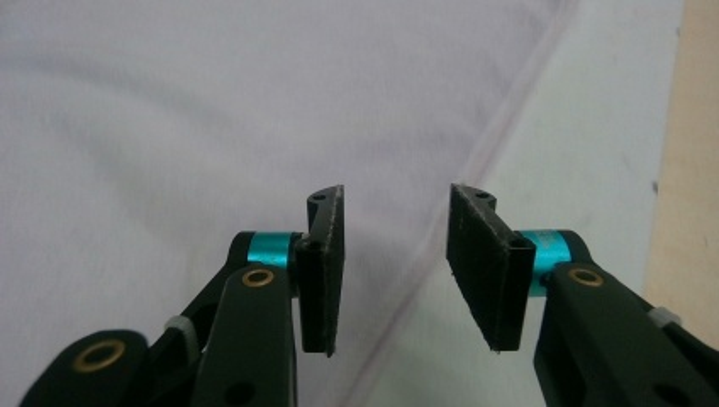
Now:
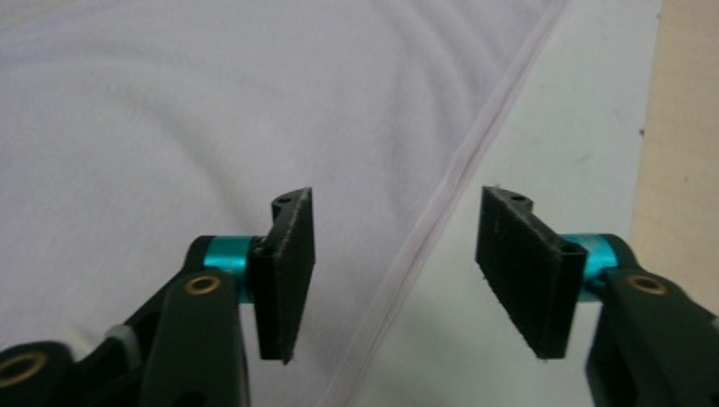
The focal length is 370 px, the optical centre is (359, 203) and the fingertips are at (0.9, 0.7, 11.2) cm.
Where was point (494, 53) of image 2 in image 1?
[494, 75]
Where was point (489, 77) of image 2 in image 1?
[484, 106]
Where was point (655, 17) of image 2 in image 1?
[674, 33]
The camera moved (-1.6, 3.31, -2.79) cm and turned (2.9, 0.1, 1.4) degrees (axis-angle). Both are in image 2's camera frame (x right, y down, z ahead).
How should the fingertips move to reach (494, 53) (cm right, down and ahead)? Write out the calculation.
Same point in image 1: (494, 75)
Lens distortion: small
Without the rotation = (494, 75) rotated by (-2.9, -0.1, -1.4) degrees = (488, 93)
Shift in y = 93 − 53 = 40 px
Pixels from centre = 93 − 203 = -110 px
Depth = (focal length × move down − pixels from centre × move ahead) ÷ shift = (370 × 3.31 − (-110) × (-2.79)) ÷ 40 = (1224.7 − 306.9) ÷ 40 = 917.8 ÷ 40 = 22.9 cm
Right of the camera = (x − centre x) × depth ÷ focal length = (494 − 359) × 22.9 ÷ 370 = 8.4 cm
Down from the camera = (y − centre y) × depth ÷ focal length = (53 − 203) × 22.9 ÷ 370 = -9.3 cm
From the fingertips = (right, down, depth) − fingertips = (8.4, -9.3, 22.9) − (0.9, 0.7, 11.2) = (7.5, -10.0, 11.7) cm
Between the fingers? no
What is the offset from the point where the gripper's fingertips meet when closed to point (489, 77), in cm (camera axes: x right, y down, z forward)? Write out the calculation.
Same point in image 1: (484, 106)
Lens distortion: small
Without the rotation = (484, 106) rotated by (-2.9, -0.1, -1.4) degrees = (480, 123)
Shift in y = 123 − 77 = 46 px
Pixels from centre = 123 − 203 = -80 px
Depth = (focal length × move down − pixels from centre × move ahead) ÷ shift = (370 × 3.31 − (-80) × (-2.79)) ÷ 46 = (1224.7 − 223.2) ÷ 46 = 1001.5 ÷ 46 = 21.8 cm
Right of the camera = (x − centre x) × depth ÷ focal length = (489 − 359) × 21.8 ÷ 370 = 7.7 cm
Down from the camera = (y − centre y) × depth ÷ focal length = (77 − 203) × 21.8 ÷ 370 = -7.4 cm
From the fingertips = (right, down, depth) − fingertips = (7.7, -7.4, 21.8) − (0.9, 0.7, 11.2) = (6.8, -8.1, 10.6) cm
Between the fingers? no
